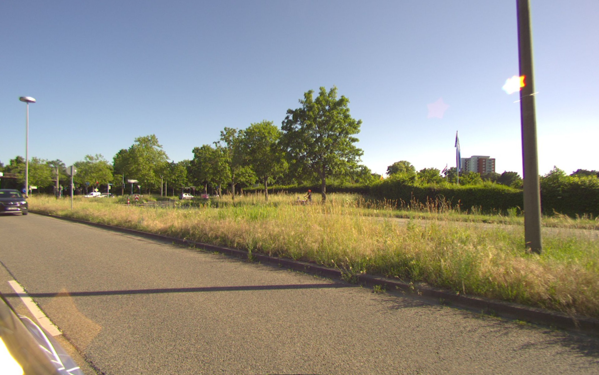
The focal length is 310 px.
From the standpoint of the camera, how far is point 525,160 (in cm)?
556

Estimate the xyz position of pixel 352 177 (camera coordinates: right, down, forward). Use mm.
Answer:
(6008, -967, 32495)

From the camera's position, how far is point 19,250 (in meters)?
7.80

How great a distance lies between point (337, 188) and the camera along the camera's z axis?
46929 mm

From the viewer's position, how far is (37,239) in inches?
376

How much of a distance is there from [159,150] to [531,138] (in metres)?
68.9

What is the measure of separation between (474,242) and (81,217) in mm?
17473

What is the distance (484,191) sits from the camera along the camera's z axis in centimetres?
2390

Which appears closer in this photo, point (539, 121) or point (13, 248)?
point (539, 121)

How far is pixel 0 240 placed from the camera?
367 inches

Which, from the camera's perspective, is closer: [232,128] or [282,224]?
[282,224]

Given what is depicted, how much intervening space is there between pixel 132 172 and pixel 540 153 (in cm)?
7119

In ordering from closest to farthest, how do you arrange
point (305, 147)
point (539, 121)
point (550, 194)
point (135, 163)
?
point (539, 121), point (550, 194), point (305, 147), point (135, 163)

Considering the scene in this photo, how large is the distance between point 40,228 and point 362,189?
3762cm

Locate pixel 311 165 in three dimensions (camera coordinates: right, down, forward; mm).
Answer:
(1842, -2262, 34758)

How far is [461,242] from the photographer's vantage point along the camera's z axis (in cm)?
520

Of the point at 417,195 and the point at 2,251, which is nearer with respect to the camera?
the point at 2,251

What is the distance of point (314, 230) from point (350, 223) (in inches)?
34.9

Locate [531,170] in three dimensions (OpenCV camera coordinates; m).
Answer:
(4.15, -0.28, 5.47)

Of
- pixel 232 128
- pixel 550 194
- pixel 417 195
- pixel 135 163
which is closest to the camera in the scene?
pixel 550 194

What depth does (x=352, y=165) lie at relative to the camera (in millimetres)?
33279

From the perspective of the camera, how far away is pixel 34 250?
7875 millimetres

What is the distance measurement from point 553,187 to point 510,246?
70.0ft
